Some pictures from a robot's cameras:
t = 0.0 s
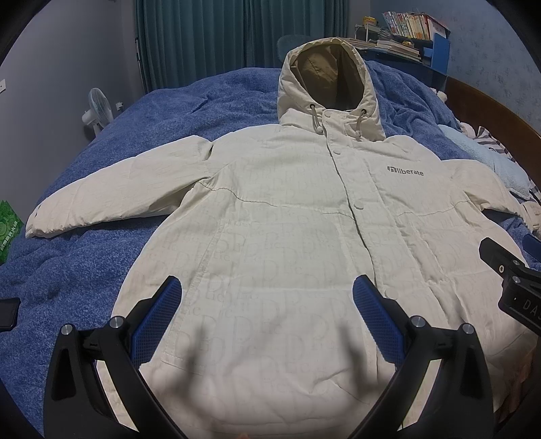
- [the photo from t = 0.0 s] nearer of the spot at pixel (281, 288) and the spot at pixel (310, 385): spot at pixel (310, 385)
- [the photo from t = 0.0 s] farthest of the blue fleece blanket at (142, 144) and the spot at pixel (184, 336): blue fleece blanket at (142, 144)
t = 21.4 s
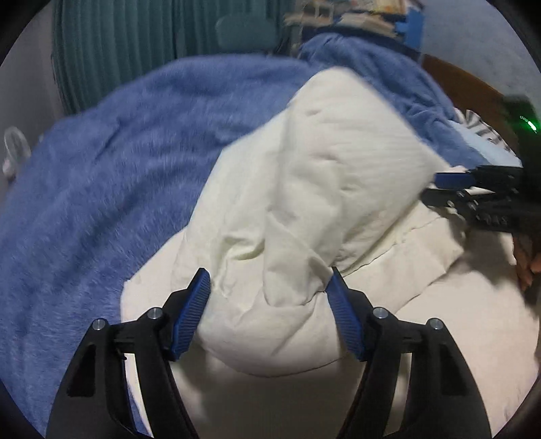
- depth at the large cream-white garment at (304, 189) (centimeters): 11
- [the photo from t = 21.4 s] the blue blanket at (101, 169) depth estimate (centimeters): 21
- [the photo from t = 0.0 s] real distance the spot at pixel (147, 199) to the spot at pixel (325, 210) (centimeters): 24
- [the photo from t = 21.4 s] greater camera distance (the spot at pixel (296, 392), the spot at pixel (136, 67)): spot at pixel (136, 67)
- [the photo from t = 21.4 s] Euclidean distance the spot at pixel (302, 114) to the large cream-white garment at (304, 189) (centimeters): 6
